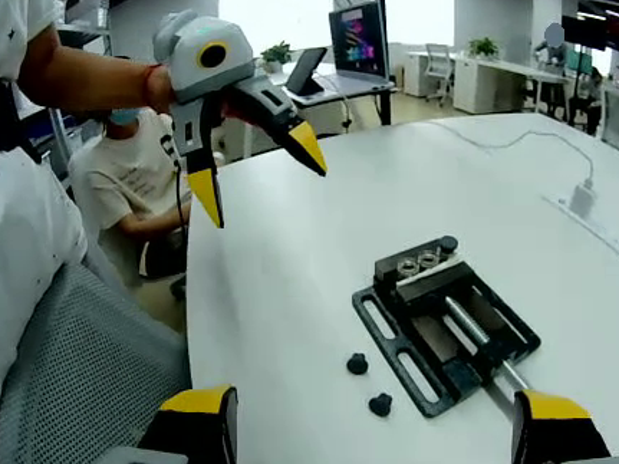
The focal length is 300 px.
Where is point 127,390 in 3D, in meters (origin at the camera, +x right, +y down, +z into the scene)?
(-0.173, 0.135, 0.213)

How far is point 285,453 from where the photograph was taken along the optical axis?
0.19 metres

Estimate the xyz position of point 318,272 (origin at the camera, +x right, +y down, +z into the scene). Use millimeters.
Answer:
(10, 47, 358)

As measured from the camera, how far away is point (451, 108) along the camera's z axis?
11.629 ft

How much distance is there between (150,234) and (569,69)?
4.48 m

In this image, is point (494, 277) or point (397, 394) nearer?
point (397, 394)

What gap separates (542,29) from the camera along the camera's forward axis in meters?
3.07

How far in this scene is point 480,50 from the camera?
10.017ft

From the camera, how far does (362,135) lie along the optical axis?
2.393 feet

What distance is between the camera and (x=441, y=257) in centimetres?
27.5

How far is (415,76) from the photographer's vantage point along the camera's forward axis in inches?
150.70

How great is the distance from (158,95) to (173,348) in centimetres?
26.0

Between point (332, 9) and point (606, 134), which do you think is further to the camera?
point (332, 9)

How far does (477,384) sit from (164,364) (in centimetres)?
29.5

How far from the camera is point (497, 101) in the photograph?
3.14 metres

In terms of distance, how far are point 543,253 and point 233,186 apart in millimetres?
552

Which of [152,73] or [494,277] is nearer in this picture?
[152,73]

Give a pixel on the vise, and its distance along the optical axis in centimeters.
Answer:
(445,331), 23.1 centimeters
